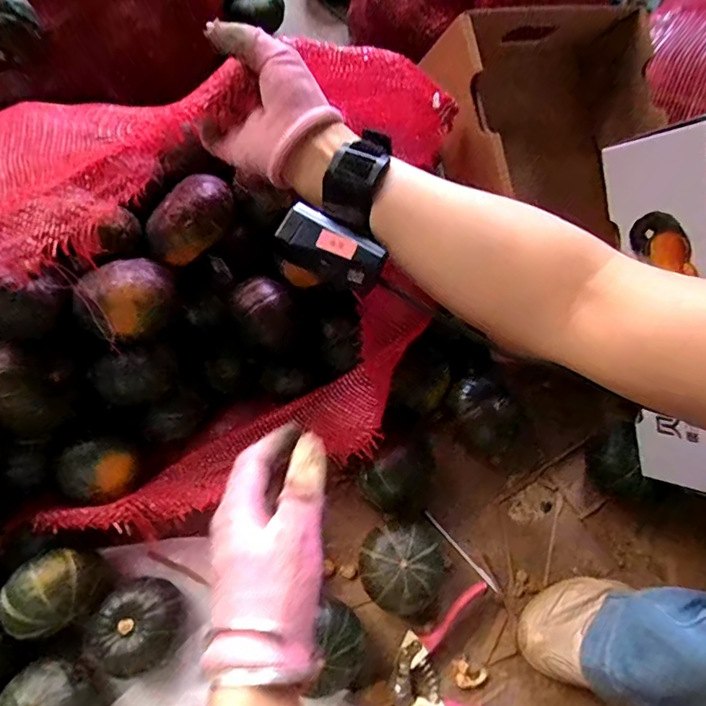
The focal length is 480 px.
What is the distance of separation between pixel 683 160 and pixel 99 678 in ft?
2.383

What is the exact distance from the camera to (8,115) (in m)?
0.500

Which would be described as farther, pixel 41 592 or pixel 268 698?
pixel 41 592

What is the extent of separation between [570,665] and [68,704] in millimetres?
504

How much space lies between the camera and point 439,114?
427 mm

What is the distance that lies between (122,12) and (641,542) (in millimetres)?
932

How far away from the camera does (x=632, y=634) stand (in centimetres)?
38.9

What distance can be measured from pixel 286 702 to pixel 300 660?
0.017 meters

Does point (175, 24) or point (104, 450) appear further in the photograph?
point (175, 24)

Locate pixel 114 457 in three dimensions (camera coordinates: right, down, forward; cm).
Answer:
(-26.5, 11.6, 52.9)

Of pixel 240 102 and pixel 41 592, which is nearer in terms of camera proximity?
pixel 240 102

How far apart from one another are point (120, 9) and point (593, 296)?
697mm

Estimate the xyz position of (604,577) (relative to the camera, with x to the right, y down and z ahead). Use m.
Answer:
(0.297, 0.265, 0.563)

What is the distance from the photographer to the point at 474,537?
0.581 m

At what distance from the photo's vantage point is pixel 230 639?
220mm

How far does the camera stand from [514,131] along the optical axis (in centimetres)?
61.9

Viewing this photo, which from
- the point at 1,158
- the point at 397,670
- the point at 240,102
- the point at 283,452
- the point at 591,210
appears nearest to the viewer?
the point at 283,452

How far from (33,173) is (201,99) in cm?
21.8

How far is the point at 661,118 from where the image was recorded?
526mm

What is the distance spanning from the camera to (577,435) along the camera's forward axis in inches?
22.54

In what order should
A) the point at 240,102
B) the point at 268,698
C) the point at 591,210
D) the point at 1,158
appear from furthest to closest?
the point at 591,210
the point at 1,158
the point at 240,102
the point at 268,698

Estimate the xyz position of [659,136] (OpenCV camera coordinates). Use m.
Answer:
(0.251, -0.177, 0.391)

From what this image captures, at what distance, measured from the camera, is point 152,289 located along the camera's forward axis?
465 millimetres
